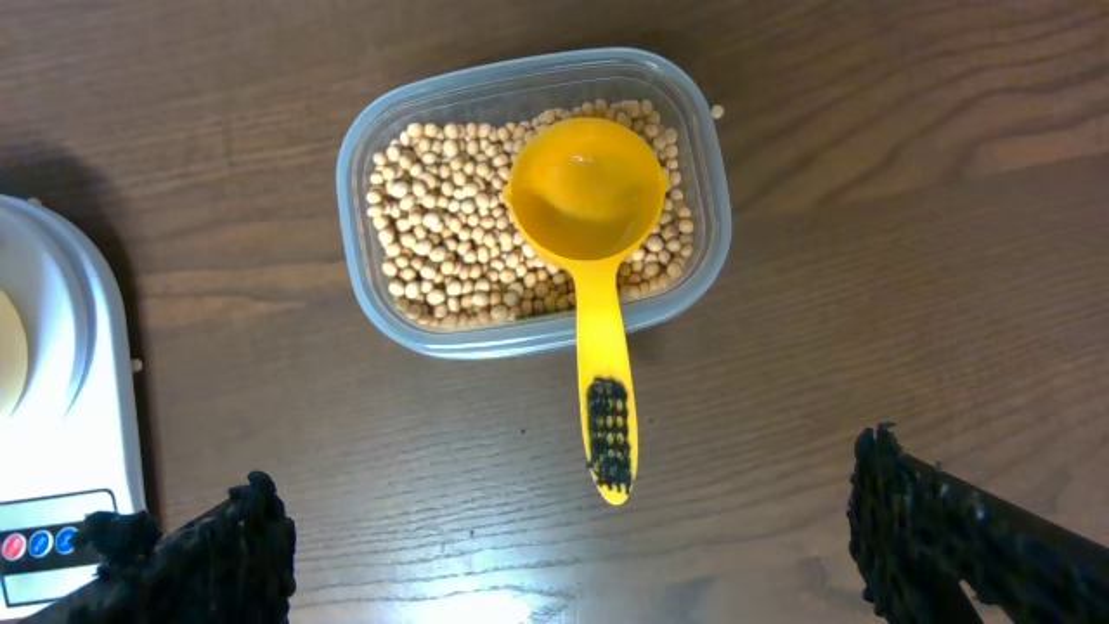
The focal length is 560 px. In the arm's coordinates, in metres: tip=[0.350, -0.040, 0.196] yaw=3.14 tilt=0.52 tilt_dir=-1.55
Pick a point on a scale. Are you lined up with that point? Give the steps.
Scale: pixel (71, 363)
Going straight down, the gripper lands at: (554, 410)
Gap right in the picture ≈ -0.239 m
Gap up in the picture ≈ 0.024 m
Picture right, in the arm's axes = (cos(yaw), sin(yaw)) = (cos(3.14), sin(3.14)) = (-1.000, 0.002)
Picture up, in the arm's axes = (-sin(yaw), cos(yaw)) = (-0.002, -1.000)
Move = gap right × picture right + gap up × picture up = -0.239 × (-1.000, 0.002) + 0.024 × (-0.002, -1.000) = (0.239, -0.024) m
New position = tip + move = (0.350, -0.040) + (0.239, -0.024) = (0.589, -0.064) m
Distance to move = √(0.239² + (-0.024)²) = 0.240 m
Lined up (within 0.02 m)? 0.240 ≥ 0.02, so no
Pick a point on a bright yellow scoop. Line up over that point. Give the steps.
Bright yellow scoop: pixel (586, 182)
Going straight down, the gripper lands at: (554, 410)
Gap right in the picture ≈ 0.014 m
Gap up in the picture ≈ 0.105 m
Picture right, in the arm's axes = (cos(yaw), sin(yaw)) = (cos(3.14), sin(3.14)) = (-1.000, 0.002)
Picture up, in the arm's axes = (-sin(yaw), cos(yaw)) = (-0.002, -1.000)
Move = gap right × picture right + gap up × picture up = 0.014 × (-1.000, 0.002) + 0.105 × (-0.002, -1.000) = (-0.014, -0.105) m
New position = tip + move = (0.350, -0.040) + (-0.014, -0.105) = (0.336, -0.145) m
Distance to move = √((-0.014)² + (-0.105)²) = 0.106 m
Lined up to begin with (within 0.02 m)? 0.106 ≥ 0.02, so no
